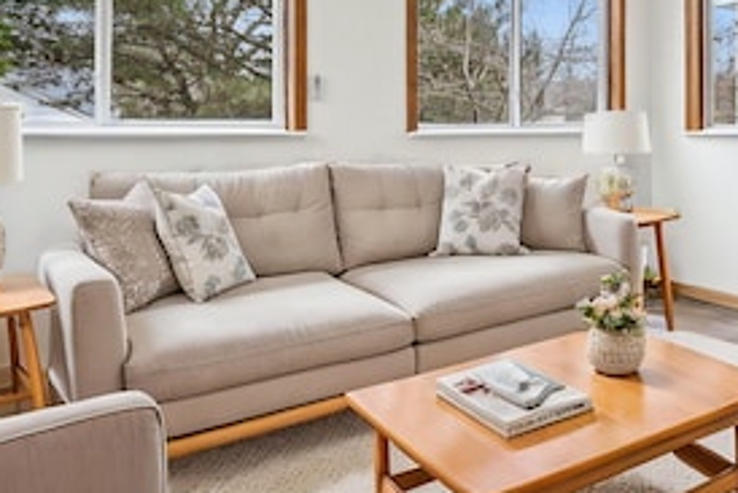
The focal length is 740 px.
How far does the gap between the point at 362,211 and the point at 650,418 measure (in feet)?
5.94

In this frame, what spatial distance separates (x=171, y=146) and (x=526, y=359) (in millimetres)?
1855

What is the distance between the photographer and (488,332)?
2.94 metres

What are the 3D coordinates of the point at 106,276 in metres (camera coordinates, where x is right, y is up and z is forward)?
(-0.75, -0.06, 2.36)

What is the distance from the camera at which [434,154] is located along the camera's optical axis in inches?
154

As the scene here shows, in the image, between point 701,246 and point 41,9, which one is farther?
point 701,246

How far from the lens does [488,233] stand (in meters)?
3.38

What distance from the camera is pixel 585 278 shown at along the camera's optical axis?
3.14 m

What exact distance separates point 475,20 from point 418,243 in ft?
4.96

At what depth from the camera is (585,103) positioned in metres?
4.55

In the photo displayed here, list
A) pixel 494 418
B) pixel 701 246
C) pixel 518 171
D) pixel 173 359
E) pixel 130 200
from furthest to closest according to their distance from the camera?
pixel 701 246 → pixel 518 171 → pixel 130 200 → pixel 173 359 → pixel 494 418

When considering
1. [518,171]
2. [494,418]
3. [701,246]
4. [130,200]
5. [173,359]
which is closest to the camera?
[494,418]

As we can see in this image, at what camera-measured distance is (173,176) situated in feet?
10.2

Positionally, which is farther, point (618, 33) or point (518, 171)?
point (618, 33)

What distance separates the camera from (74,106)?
127 inches

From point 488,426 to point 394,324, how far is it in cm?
91

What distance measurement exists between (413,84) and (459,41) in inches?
21.0

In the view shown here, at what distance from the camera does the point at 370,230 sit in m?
3.36

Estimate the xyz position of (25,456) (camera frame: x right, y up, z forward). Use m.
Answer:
(-0.54, -0.32, 1.37)

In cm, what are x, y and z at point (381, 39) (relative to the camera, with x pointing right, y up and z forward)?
(7, 106, 367)

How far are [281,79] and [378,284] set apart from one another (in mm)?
1189

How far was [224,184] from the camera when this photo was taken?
3117 millimetres
